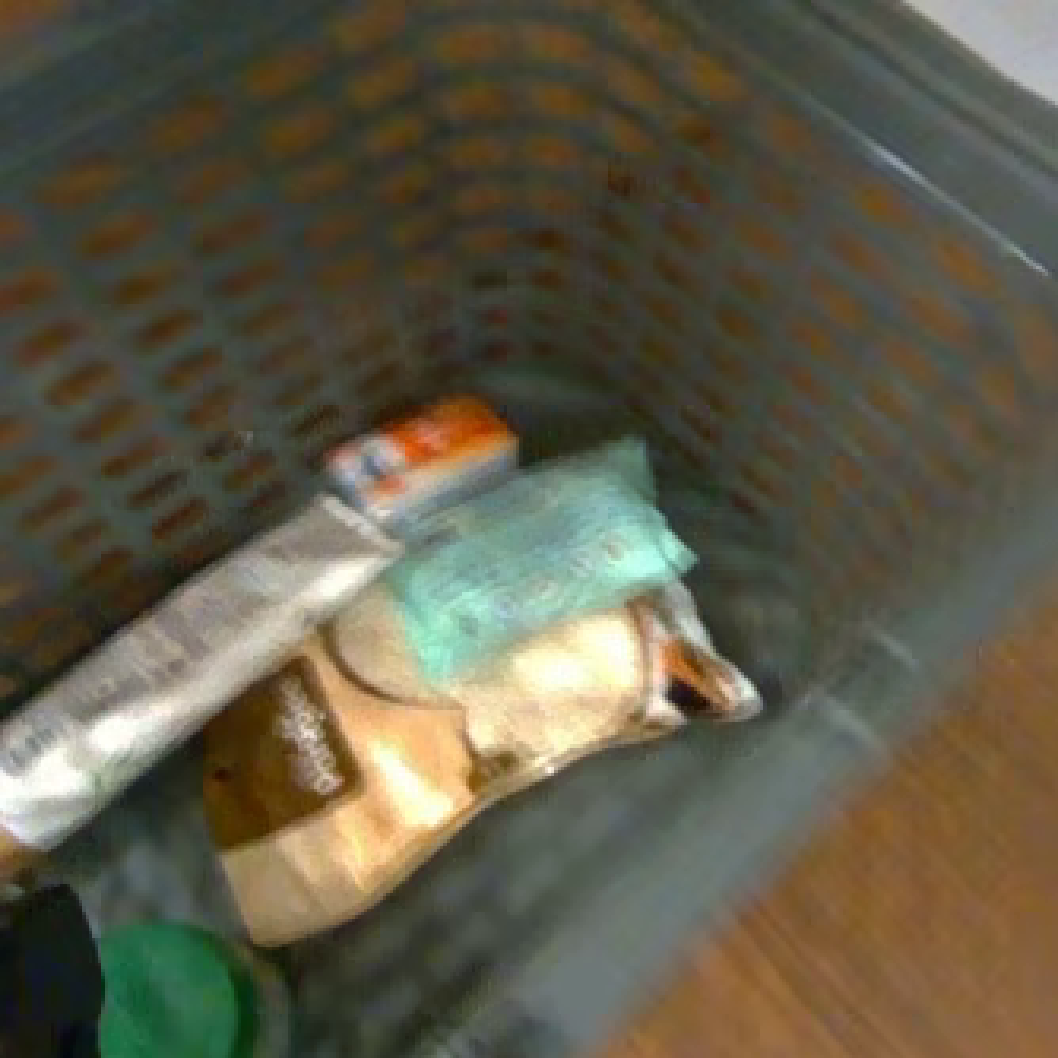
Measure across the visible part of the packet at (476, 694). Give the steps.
Actual span ≈ 22.1 cm
Edge pixels: (211, 829), (683, 590)
Span in the image = sqrt((683 - 211)^2 + (829 - 590)^2) = 529 px
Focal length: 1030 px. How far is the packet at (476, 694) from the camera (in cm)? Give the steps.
Depth = focal length * actual span / span in the image = 1030 * 22.1 / 529 = 43.0 cm
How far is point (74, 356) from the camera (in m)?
0.346
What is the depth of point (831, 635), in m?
0.456
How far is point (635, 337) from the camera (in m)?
0.465
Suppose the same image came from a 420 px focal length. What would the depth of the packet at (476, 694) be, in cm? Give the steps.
Depth = focal length * actual span / span in the image = 420 * 22.1 / 529 = 17.5 cm
